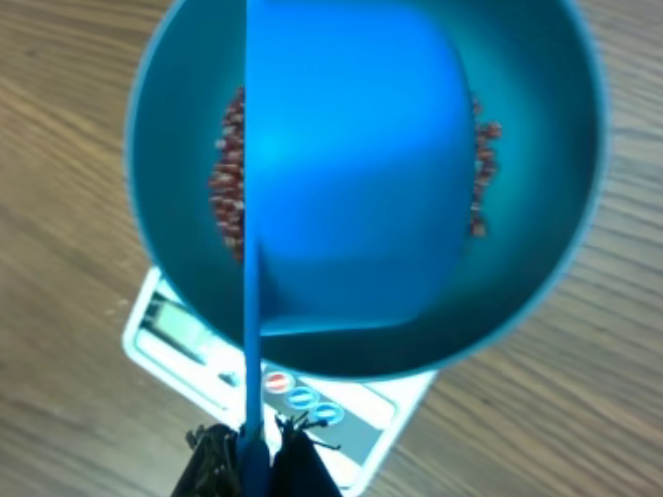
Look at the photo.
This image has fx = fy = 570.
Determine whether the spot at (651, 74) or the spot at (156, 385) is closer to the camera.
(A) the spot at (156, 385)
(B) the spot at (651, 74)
B
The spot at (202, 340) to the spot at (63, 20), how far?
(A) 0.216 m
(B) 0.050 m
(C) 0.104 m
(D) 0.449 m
A
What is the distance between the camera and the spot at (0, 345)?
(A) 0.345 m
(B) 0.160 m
A
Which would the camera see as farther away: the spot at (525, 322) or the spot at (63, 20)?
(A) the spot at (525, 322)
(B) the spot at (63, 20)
B
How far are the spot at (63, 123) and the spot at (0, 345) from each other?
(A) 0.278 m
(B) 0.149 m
B
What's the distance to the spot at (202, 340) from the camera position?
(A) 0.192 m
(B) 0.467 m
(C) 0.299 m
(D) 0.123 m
C
